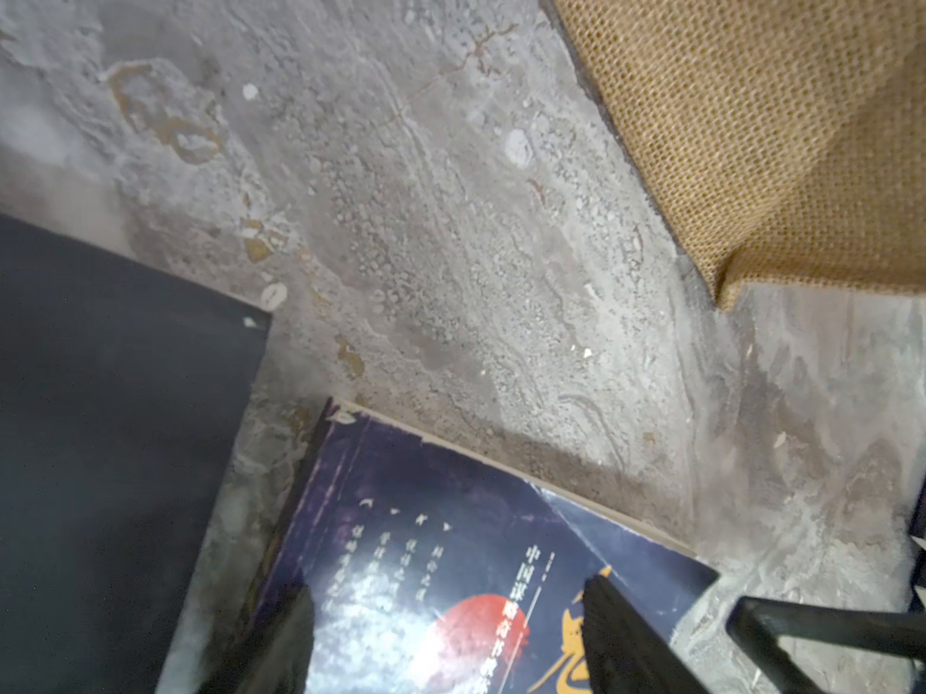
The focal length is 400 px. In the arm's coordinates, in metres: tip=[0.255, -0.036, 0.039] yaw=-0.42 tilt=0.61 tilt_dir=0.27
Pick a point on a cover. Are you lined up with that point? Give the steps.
Cover: pixel (444, 560)
Spot straight below the gripper: (430, 571)
Error right in the image: about 0.005 m
Error up in the image: about 0.002 m
Image right, in the arm's axes = (cos(yaw), sin(yaw)) = (cos(-0.42), sin(-0.42)) = (0.913, -0.408)
Image up, in the arm's axes = (-sin(yaw), cos(yaw)) = (0.408, 0.913)
Move = error right * image right + error up * image up = 0.005 * (0.913, -0.408) + 0.002 * (0.408, 0.913) = (0.005, 0.000) m
Target = tip + move = (0.255, -0.036) + (0.005, 0.000) = (0.260, -0.036) m
Distance to move = sqrt(0.005^2 + 0.000^2) = 0.005 m
Lined up (within 0.02 m)? 0.005 < 0.02, so yes
